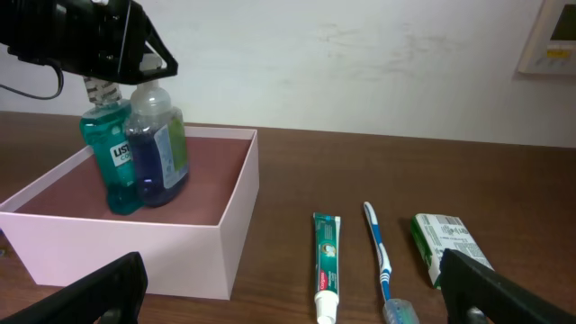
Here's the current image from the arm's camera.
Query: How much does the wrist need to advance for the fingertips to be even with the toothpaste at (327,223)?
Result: 21.5 centimeters.
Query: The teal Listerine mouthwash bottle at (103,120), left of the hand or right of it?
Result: Left.
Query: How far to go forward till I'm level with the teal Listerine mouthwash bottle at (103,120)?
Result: 23.0 centimeters.
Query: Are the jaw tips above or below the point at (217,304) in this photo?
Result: Above.
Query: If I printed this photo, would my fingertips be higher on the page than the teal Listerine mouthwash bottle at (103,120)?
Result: No.
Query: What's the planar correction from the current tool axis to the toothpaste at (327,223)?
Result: Right: 4.8 centimeters, then down: 14.2 centimeters.
